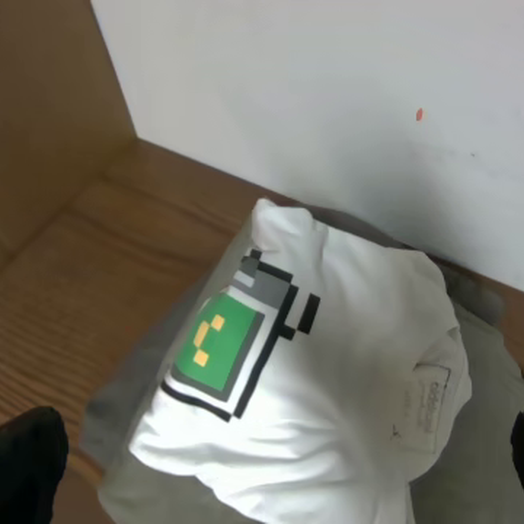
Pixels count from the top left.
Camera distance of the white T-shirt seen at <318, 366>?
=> 0.312 meters
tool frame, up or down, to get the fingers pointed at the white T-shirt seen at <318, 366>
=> down
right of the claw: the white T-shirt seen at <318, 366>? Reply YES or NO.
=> YES
